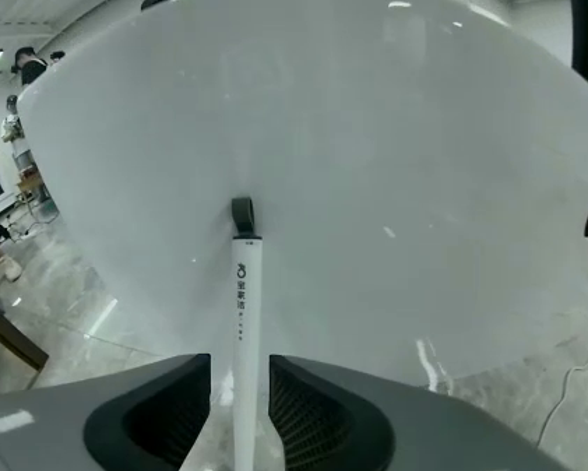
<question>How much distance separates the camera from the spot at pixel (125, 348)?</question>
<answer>0.402m</answer>
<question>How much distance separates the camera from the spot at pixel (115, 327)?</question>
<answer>0.447m</answer>
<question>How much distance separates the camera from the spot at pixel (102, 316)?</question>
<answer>0.468m</answer>
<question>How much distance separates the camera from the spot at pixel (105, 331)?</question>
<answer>0.427m</answer>
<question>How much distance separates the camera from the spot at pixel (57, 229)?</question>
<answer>0.945m</answer>
